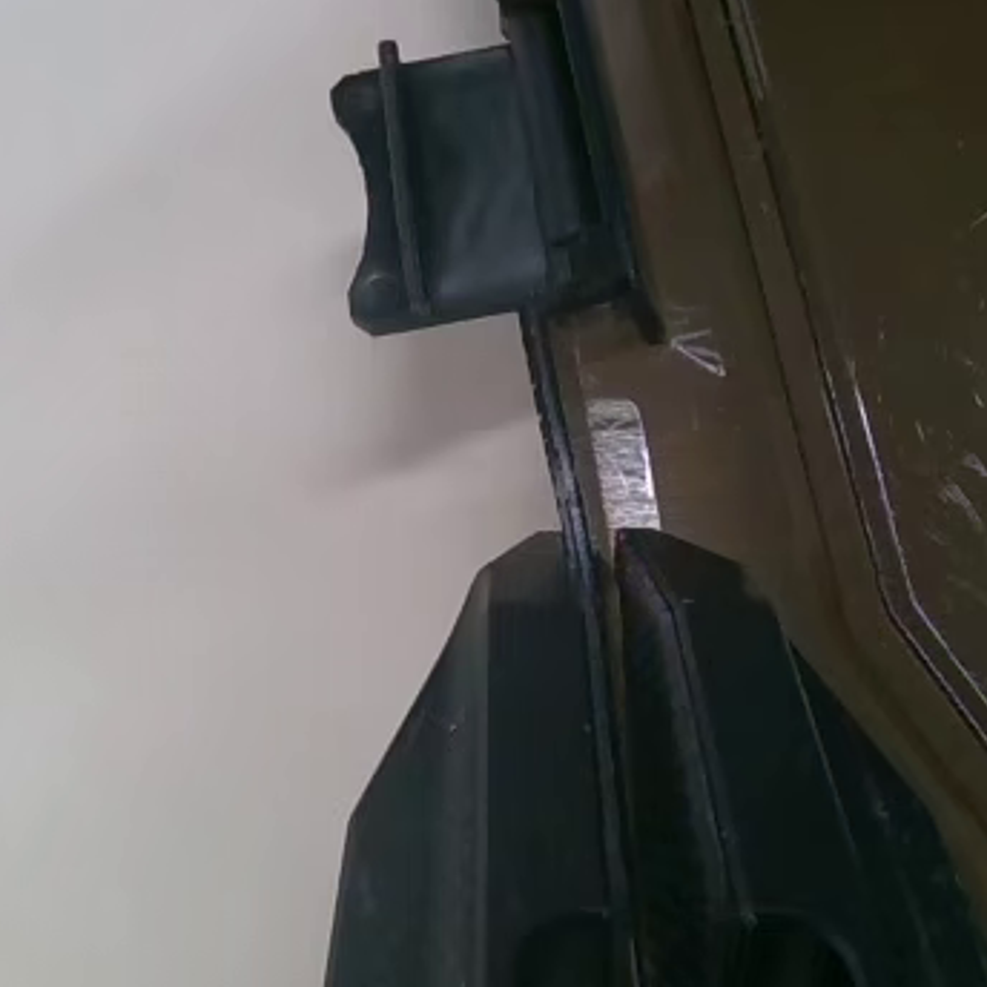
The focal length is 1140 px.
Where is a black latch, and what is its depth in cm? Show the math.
Pixel: (492, 159)
Edges: (362, 165), (610, 116)
Size in pixels = √((610 − 362)² + (165 − 116)²) = 253 px
Physical size ≈ 2.5 cm
Depth = focal length × physical size / size in pixels = 1140 × 2.5 / 253 = 11.3 cm
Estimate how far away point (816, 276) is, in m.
0.115
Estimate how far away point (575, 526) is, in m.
0.097
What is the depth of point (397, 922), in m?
0.061
